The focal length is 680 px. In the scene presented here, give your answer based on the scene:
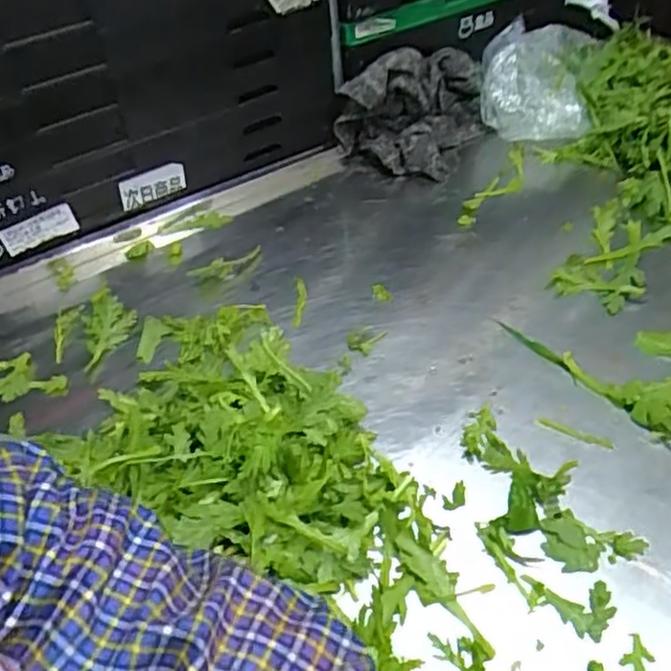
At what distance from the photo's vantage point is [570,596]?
453 mm

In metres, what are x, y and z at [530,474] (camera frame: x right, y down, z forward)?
(0.149, 0.106, 0.515)

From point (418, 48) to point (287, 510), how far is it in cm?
64.1

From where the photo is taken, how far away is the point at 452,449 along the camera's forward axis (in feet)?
1.792

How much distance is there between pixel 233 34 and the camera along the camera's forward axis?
2.459 ft

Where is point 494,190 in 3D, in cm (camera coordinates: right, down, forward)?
(18.9, -17.3, 80.5)

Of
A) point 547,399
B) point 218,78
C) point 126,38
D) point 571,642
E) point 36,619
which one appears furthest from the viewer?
point 218,78

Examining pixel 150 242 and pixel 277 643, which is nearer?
pixel 277 643

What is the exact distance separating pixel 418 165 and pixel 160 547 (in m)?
0.611

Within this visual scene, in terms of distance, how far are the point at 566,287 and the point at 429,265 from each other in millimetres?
141

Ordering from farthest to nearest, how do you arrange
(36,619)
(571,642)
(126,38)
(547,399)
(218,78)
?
(218,78), (126,38), (547,399), (571,642), (36,619)

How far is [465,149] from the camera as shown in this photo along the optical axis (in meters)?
0.866

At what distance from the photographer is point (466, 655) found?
429mm

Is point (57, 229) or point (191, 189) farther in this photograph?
point (191, 189)

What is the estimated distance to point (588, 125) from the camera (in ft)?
2.718

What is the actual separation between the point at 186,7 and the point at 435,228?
38.1 cm

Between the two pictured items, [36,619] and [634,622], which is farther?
[634,622]

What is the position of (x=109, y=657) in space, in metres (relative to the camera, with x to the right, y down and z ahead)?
(-0.095, 0.135, 0.284)

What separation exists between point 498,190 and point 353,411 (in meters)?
0.403

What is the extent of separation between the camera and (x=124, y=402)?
22.65 inches

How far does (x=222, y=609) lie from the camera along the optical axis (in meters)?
0.304

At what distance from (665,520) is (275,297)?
399mm

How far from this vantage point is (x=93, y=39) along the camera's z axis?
2.110ft
